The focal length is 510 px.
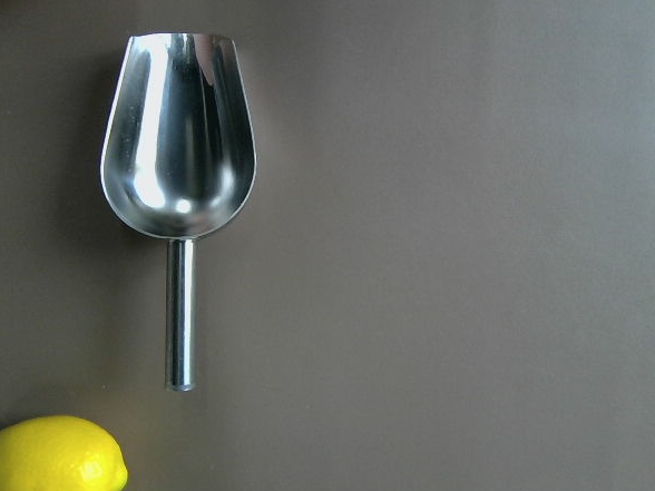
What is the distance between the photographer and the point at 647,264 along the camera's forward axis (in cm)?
39.2

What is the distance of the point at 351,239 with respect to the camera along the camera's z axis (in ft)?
1.243

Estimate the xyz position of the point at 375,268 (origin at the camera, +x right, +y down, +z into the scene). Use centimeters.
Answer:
(3.6, 1.7, 38.1)

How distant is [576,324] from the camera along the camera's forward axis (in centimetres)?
39.2

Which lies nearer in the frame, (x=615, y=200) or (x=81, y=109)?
(x=81, y=109)

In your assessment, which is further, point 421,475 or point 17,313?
point 421,475

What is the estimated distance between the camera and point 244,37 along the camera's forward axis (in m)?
0.365

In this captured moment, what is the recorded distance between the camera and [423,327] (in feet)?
1.267

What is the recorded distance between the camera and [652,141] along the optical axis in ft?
1.265

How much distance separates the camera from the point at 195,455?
0.383 metres

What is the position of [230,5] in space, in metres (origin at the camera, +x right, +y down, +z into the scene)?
(-0.069, -0.170, 0.363)

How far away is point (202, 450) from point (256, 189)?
19.6cm

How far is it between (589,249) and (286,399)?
25.5 centimetres

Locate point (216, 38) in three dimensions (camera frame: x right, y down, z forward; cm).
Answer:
(-7.5, -14.1, 35.0)

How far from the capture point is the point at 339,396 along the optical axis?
0.386 m

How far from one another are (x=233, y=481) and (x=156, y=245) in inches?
7.24

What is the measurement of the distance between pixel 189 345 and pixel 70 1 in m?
0.252

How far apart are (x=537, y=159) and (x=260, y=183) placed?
0.678 ft

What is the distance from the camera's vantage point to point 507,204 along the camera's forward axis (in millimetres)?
383

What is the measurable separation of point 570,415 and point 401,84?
0.284 m
